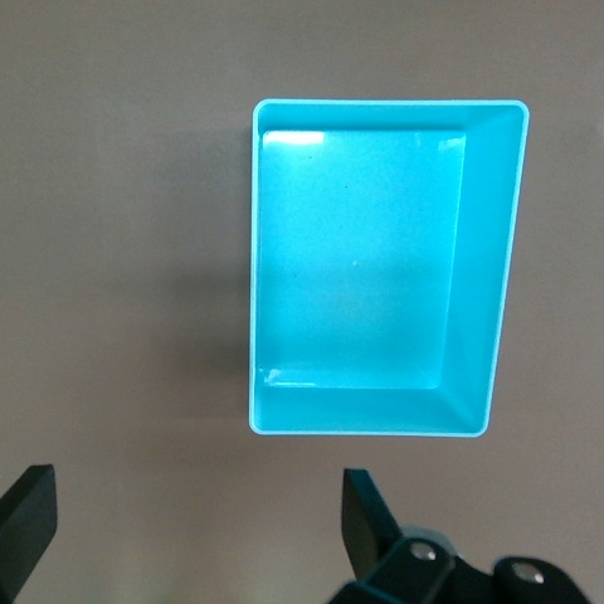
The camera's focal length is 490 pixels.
Query: Gripper needs to face the blue box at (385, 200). What's the shift across and up/down, in centimetres? Just the number. Count right and down as positive.
Result: (+17.8, -12.9)
Query: For this image, determine the depth of the blue box. [centimetres] Just the number.
Result: 53.2
